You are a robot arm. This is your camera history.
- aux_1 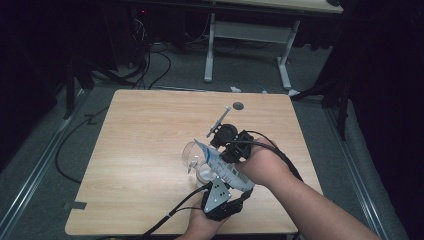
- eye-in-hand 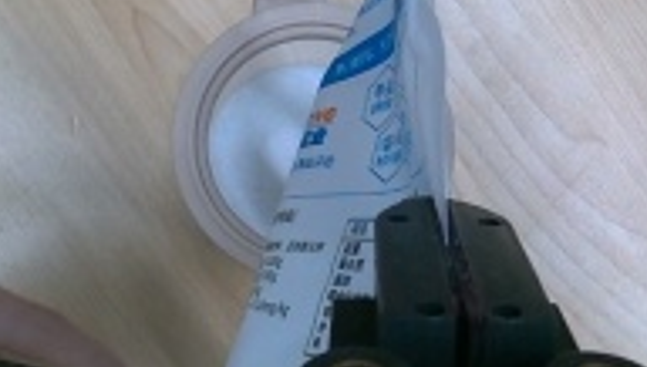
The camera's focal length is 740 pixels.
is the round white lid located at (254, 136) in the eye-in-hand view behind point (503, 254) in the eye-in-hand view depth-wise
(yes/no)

yes

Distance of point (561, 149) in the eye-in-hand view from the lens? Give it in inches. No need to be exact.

12 inches

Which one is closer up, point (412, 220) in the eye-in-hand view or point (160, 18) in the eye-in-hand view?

point (412, 220) in the eye-in-hand view

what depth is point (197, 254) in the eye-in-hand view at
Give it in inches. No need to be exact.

12 inches

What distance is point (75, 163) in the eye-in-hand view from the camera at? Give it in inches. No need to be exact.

12 inches

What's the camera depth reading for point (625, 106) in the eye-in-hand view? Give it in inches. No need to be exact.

12 inches

